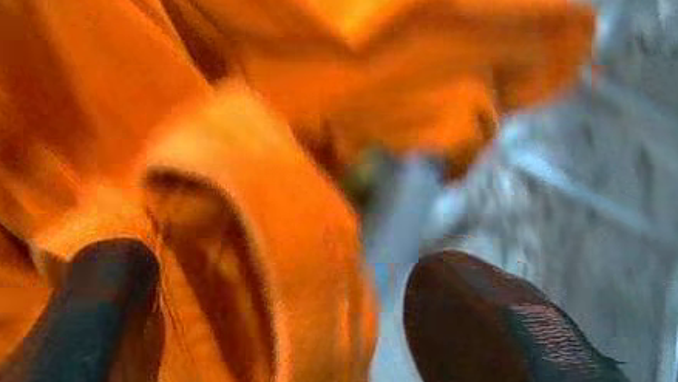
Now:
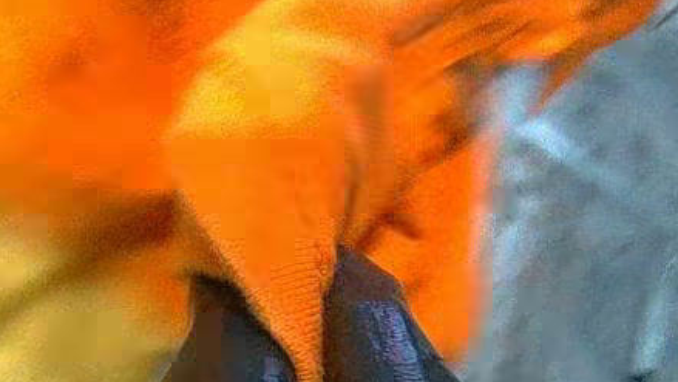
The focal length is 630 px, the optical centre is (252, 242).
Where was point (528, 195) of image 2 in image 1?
[527, 226]
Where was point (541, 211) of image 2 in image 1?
[541, 241]
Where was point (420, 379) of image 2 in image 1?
on the gripper
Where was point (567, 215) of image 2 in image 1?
[569, 244]
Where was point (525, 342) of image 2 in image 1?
hidden
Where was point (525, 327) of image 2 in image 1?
hidden
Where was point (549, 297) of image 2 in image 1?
hidden
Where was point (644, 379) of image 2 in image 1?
out of view
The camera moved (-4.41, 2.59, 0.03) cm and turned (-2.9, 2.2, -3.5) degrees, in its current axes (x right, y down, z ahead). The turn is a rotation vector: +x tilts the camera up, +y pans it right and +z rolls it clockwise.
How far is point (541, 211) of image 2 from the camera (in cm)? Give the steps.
Match in image 1: (541, 241)
Lens distortion: small
With the camera's turn undone = (541, 241) rotated by (2.9, -2.2, 3.5) degrees = (513, 226)
Parallax in x = 513 - 541 = -28 px
Pixels from centre = 513 - 252 = 261 px
Depth = (focal length * move right - pixels from centre * move ahead) / parallax = (630 * (-4.41) - 261 * 0.03) / (-28) = (-2778.3 - 7.83) / (-28) = -2786.13 / (-28) = 99.5 cm
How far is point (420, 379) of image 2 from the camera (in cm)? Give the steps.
Match in image 1: it moves with the camera, so can't triangulate
Depth by eye ~ 6.4 cm
